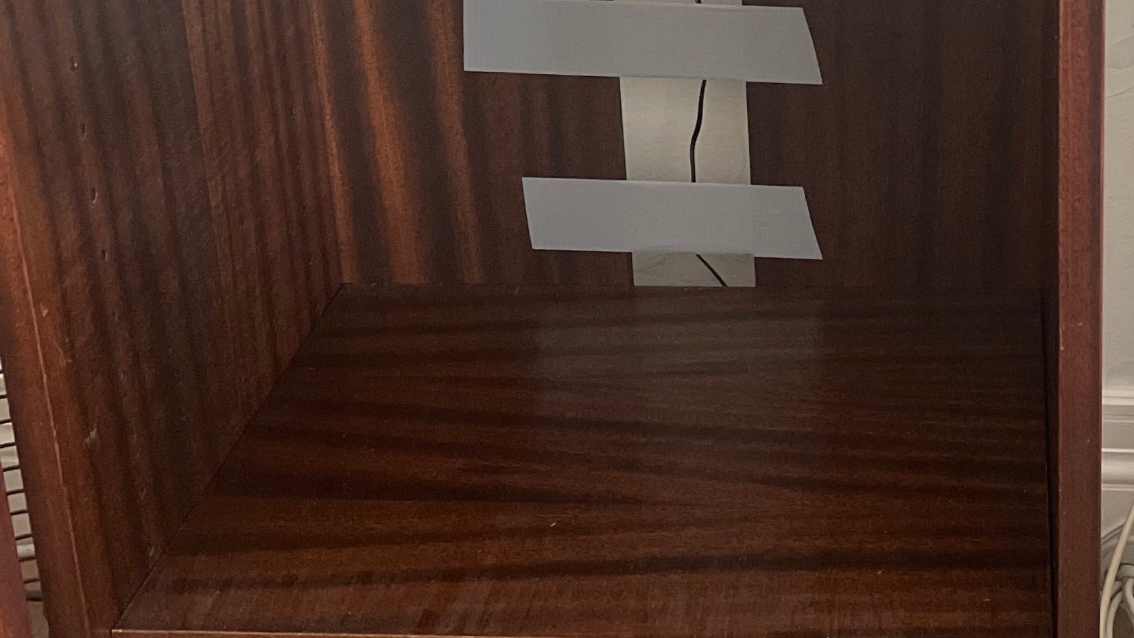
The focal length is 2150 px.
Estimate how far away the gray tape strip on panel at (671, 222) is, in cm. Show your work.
Endpoints: (525, 209), (811, 220)
Physical span ≈ 17.7 cm
Apparent span = √((811 − 525)² + (220 − 209)²) = 286 px
Distance = focal length × physical span ÷ apparent span = 2150 × 17.7 ÷ 286 = 133.1 cm
